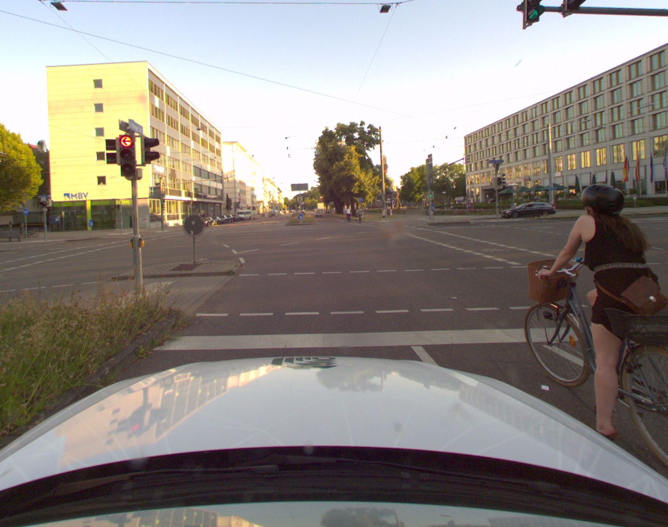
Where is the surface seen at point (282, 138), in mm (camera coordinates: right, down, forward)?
(-2861, -6765, 20611)

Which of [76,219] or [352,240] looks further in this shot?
[76,219]

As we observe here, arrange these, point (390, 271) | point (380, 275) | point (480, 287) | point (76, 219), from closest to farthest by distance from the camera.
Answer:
point (480, 287)
point (380, 275)
point (390, 271)
point (76, 219)

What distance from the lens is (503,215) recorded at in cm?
4112

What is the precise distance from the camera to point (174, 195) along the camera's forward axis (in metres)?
60.1

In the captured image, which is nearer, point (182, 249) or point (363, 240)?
point (182, 249)

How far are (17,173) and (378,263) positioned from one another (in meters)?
54.1

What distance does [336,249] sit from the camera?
1519 centimetres

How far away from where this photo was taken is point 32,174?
47.6m

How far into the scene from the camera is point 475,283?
8432mm

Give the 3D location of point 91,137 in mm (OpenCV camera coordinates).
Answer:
(-33122, -16681, 48795)

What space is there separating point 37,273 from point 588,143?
87.7 metres

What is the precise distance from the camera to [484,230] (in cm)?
2128

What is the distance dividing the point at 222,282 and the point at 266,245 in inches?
342

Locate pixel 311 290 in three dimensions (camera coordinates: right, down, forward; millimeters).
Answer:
(-480, 508, 7810)

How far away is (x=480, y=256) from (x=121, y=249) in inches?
623

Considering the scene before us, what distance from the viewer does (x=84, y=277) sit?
413 inches

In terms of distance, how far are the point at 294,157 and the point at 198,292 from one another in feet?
75.2

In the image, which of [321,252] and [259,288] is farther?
[321,252]

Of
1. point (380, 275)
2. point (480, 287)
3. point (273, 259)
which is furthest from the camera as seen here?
point (273, 259)

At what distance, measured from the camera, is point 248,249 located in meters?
16.0

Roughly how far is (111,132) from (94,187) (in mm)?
7757

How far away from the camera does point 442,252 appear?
1391 centimetres
